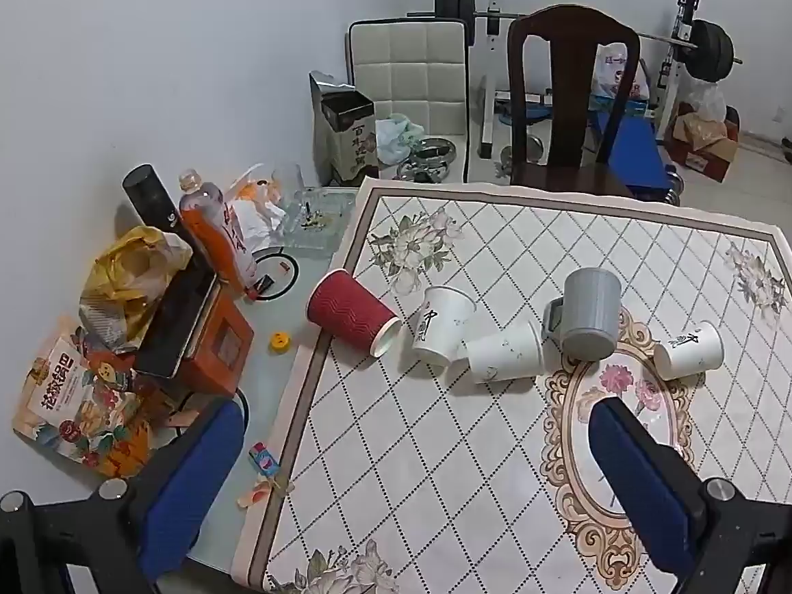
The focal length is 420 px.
Does the red cup located at 343,308 exceed the width that fits between gripper fingers opened to 3 cm?
Yes
Is the grey cup located at 582,320 sitting left or right of the red cup located at 343,308 in the photo?
right
